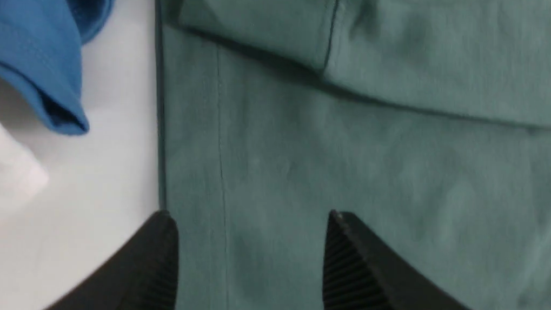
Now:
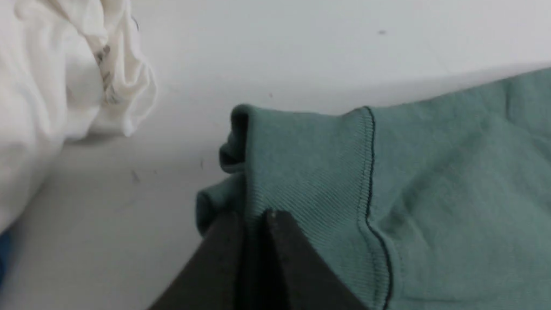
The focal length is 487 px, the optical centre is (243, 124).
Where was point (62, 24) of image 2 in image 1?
out of view
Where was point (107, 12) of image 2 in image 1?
out of view
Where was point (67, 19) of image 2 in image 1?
out of view
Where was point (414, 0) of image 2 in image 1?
out of view
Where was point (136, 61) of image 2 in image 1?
out of view
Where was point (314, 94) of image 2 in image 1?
out of view
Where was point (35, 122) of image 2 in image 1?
out of view
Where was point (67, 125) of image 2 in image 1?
out of view
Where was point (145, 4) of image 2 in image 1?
out of view
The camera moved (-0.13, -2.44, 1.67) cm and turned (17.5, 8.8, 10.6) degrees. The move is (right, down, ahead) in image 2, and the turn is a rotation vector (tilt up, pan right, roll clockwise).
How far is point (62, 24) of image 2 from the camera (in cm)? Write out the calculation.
Match in image 1: out of view, so can't triangulate
Depth ≈ 17.3 cm
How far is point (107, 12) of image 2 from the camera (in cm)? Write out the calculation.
Match in image 1: out of view, so can't triangulate
Depth ≈ 18.5 cm
